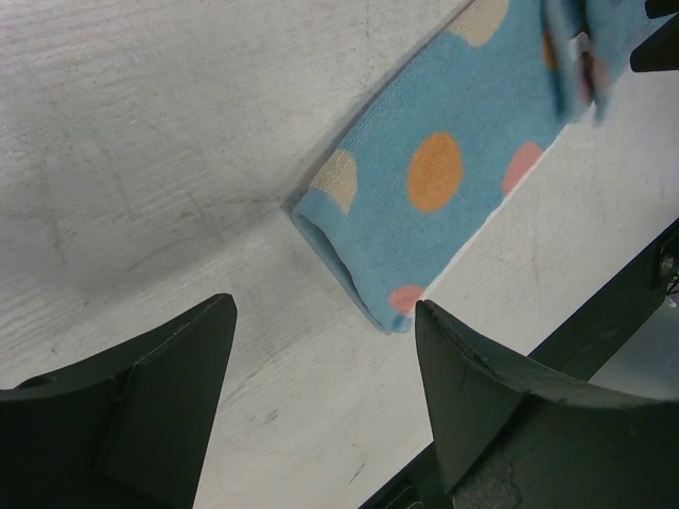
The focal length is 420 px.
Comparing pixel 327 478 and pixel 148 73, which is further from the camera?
pixel 327 478

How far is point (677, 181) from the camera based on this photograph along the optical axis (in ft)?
1.570

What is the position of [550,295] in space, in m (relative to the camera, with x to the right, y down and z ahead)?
(0.200, 0.034, 0.389)

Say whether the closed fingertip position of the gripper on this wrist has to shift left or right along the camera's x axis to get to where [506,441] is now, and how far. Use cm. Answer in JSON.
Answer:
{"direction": "right", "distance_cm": 3.3}

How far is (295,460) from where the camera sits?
0.266 metres

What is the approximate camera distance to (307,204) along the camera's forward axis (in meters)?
0.203

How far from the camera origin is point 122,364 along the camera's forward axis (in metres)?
0.085

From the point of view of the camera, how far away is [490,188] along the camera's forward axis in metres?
0.286

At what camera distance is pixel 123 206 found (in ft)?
0.541

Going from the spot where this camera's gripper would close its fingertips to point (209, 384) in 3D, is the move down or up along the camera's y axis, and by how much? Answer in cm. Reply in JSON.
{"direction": "down", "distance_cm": 2.0}

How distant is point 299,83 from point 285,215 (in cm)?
6.2

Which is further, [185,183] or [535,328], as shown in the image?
[535,328]

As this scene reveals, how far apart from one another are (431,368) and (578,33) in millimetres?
271

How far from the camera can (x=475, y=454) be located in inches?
3.28

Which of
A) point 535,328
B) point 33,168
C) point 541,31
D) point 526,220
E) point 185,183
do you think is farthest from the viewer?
point 535,328

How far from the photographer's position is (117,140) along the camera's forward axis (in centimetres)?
15.7

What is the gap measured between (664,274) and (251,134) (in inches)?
22.80

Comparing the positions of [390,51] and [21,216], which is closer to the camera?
[21,216]

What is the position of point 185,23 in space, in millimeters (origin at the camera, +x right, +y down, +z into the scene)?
(-58, -90, 157)

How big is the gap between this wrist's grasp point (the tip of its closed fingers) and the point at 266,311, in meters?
0.076

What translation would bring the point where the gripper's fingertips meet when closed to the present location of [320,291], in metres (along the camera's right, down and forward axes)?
(-0.004, 0.001, 0.085)

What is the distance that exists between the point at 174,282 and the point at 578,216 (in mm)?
350

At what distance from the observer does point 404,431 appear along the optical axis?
324 mm

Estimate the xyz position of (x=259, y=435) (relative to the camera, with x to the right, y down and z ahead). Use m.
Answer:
(-0.045, 0.103, 0.242)

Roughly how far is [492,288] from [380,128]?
178 millimetres

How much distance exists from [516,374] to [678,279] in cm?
64.0

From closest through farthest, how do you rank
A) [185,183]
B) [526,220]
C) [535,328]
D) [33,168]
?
[33,168], [185,183], [526,220], [535,328]
